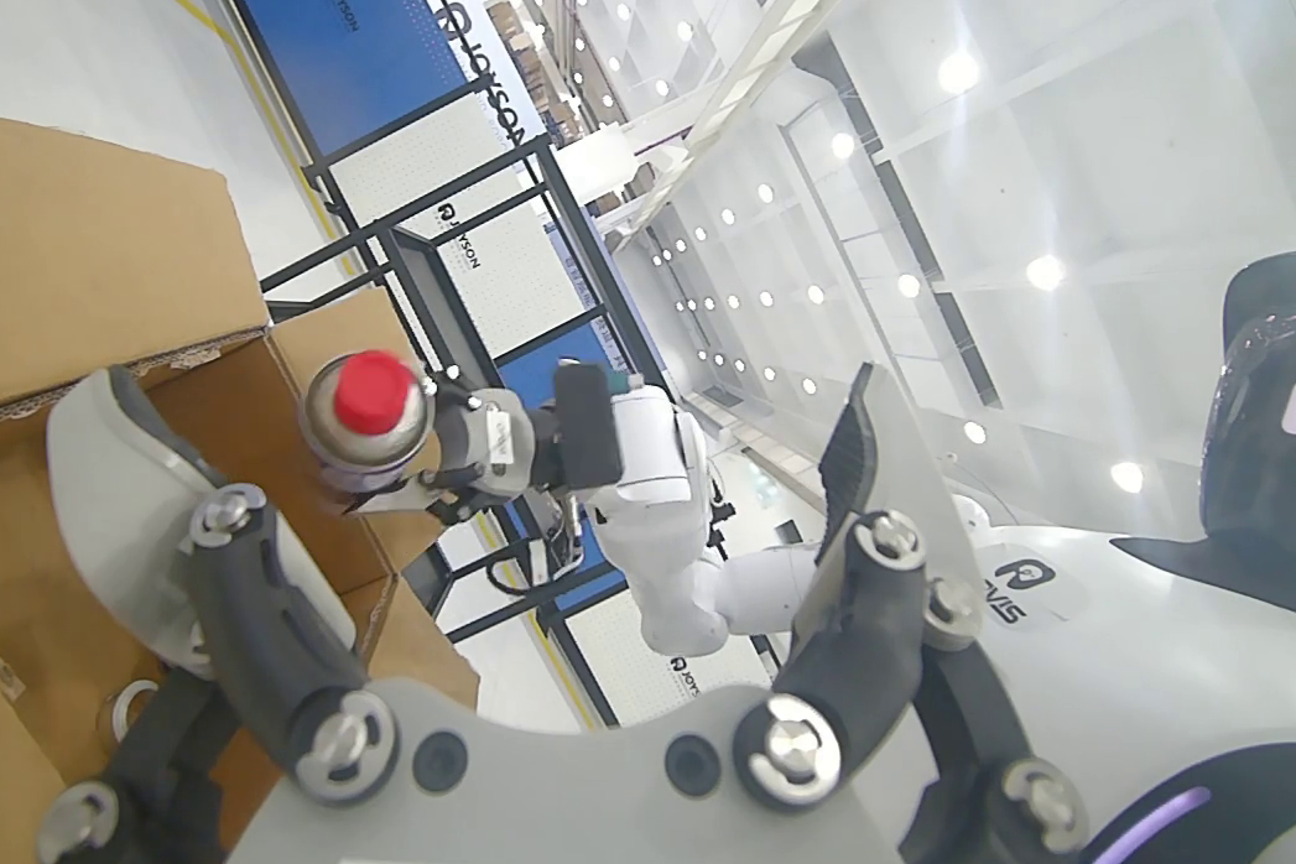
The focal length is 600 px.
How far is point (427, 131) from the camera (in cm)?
319.5
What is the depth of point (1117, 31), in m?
4.202
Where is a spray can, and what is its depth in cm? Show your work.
Location: (365, 417)
Edge pixels: (325, 470), (404, 363)
Span in pixels = sqrt((404 - 325)^2 + (470 - 363)^2) = 133 px
True span ≈ 6.6 cm
Depth = focal length * true span / span in pixels = 600 * 6.6 / 133 = 29.8 cm
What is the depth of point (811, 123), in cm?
633.7
